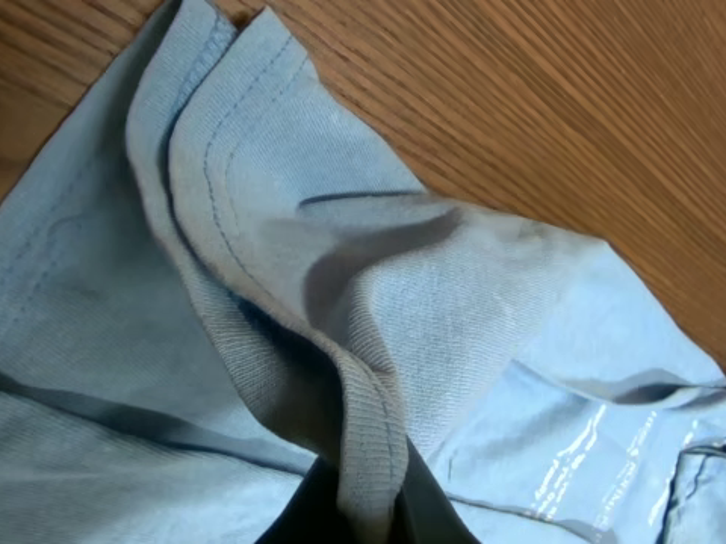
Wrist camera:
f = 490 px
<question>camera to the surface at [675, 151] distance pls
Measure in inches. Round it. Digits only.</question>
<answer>9</answer>
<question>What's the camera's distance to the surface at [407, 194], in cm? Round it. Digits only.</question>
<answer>16</answer>
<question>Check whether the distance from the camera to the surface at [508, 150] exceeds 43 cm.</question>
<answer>No</answer>
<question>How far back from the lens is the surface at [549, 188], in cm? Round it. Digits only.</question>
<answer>20</answer>
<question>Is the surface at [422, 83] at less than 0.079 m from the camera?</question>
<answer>No</answer>
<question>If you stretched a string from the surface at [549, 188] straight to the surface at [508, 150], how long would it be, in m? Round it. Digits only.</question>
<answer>0.03</answer>
